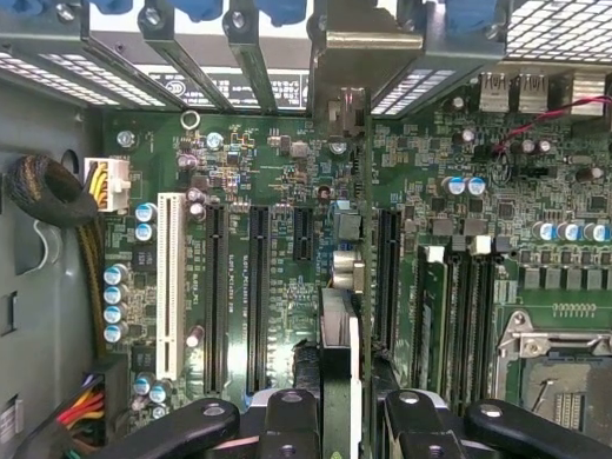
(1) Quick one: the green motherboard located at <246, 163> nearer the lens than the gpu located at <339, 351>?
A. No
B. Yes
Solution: A
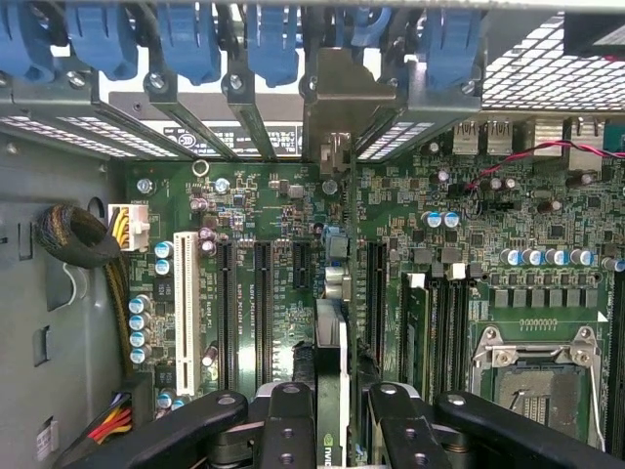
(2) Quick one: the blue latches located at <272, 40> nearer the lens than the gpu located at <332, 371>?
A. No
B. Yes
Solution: B
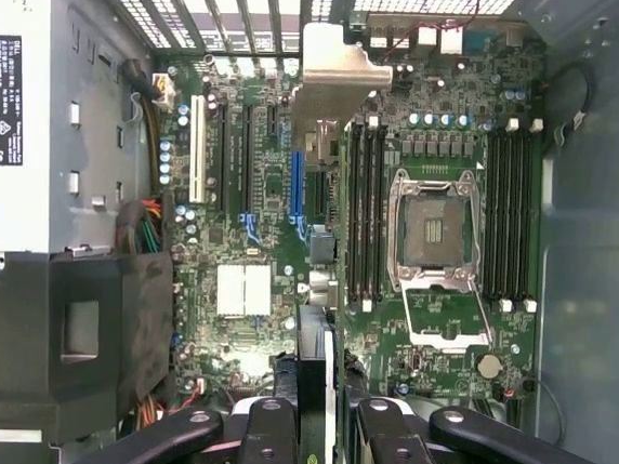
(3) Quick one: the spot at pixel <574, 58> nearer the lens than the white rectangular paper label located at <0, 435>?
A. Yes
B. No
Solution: B
